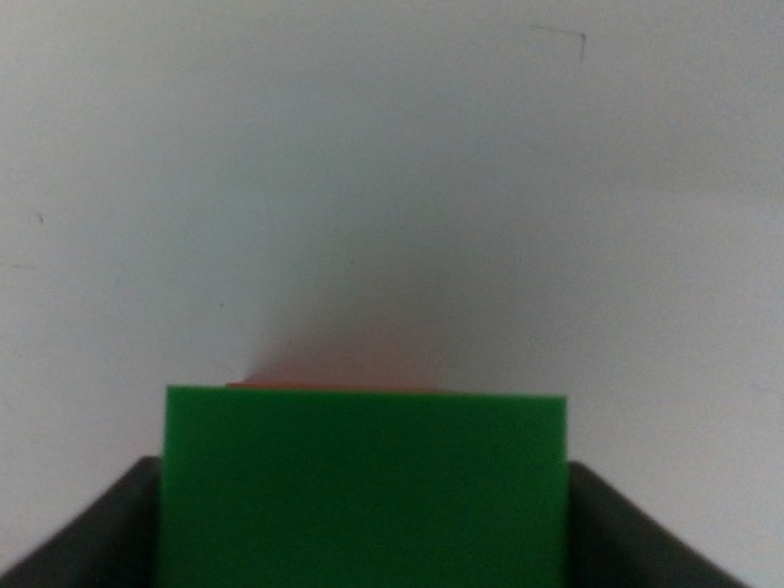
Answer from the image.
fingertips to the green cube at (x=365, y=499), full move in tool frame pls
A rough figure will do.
0cm to the right; 2cm up; 2cm back
